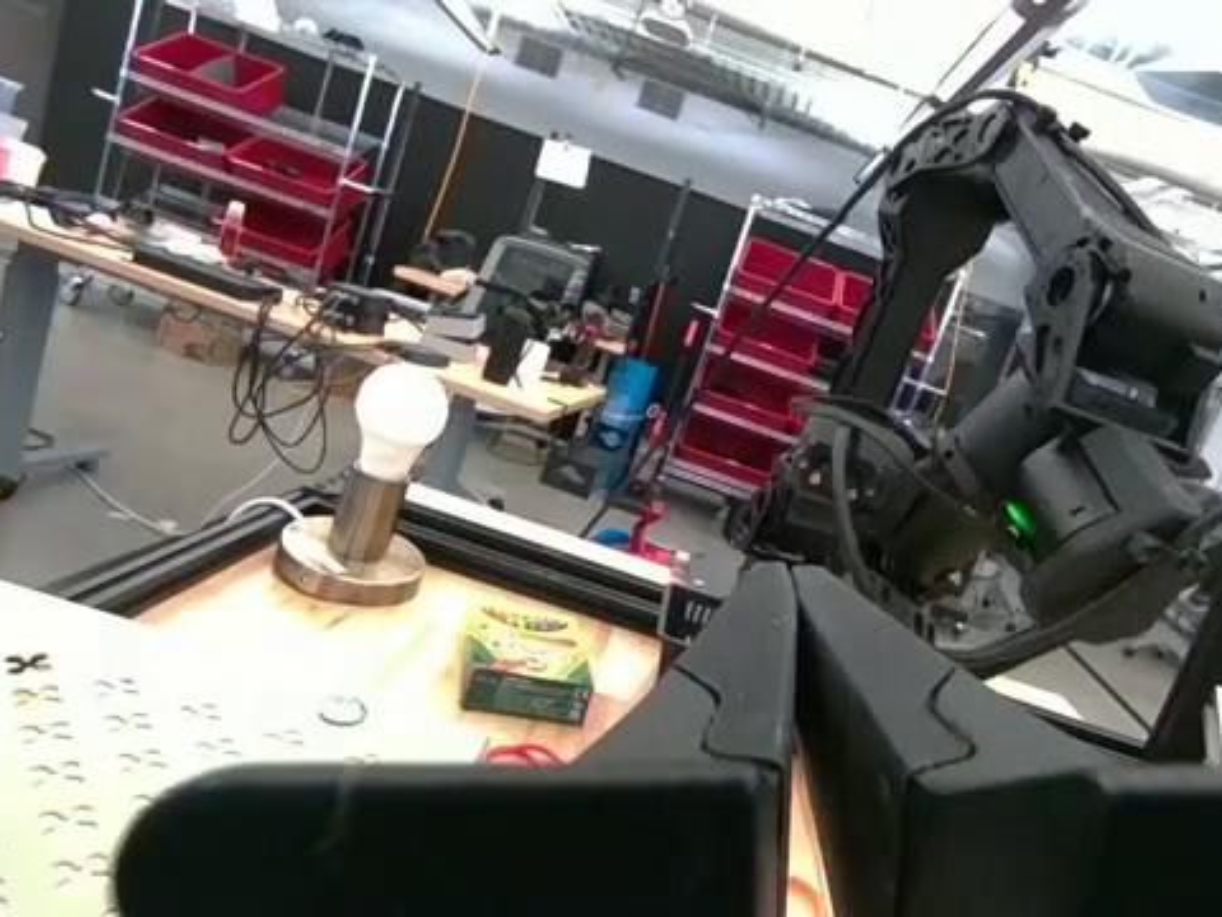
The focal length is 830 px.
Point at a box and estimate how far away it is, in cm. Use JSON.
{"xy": [525, 648], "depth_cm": 50.2}
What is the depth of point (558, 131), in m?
4.42
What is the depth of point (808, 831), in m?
0.46
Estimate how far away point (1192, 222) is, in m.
4.29
